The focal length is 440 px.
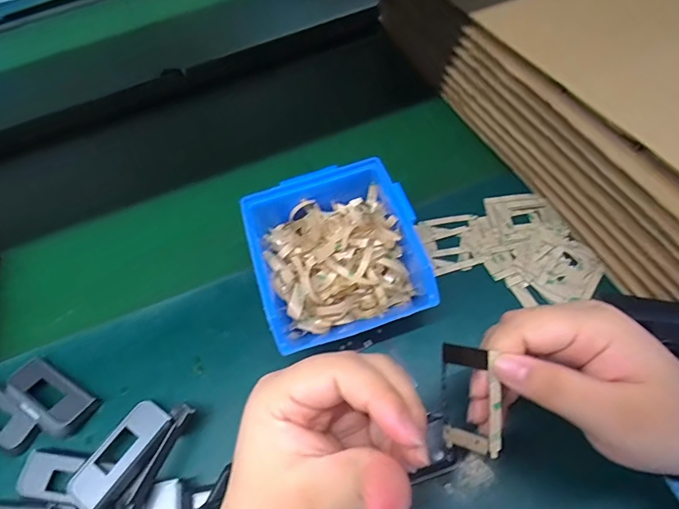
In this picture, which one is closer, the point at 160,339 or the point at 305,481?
the point at 305,481

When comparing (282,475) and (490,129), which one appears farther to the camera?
(490,129)

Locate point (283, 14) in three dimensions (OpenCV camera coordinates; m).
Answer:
(-0.117, -0.501, 0.916)

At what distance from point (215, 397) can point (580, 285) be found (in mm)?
303

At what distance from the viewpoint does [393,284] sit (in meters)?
0.356

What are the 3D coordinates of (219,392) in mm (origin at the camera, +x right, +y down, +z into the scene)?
(-95, 109, 347)

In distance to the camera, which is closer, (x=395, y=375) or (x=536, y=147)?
(x=395, y=375)

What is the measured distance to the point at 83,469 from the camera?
30.7 cm

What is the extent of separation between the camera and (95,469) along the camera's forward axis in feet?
1.010

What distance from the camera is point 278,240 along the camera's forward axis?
0.378 m

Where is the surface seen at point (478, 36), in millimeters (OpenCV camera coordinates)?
(125, -197, 396)

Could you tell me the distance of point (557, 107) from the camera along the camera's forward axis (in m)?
0.338

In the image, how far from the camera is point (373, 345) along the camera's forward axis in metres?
0.348

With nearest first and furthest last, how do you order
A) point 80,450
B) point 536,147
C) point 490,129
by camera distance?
point 80,450 → point 536,147 → point 490,129

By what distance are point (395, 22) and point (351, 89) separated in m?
0.183

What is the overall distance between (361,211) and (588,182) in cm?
17.7

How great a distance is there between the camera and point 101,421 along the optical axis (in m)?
0.341

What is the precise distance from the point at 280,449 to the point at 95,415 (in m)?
0.229

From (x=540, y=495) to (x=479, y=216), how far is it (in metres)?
0.223

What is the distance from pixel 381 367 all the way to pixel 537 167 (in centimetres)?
27.4

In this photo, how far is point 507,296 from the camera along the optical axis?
35.6cm

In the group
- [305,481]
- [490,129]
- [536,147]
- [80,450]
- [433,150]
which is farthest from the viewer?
[433,150]

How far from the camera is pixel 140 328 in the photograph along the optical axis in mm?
378
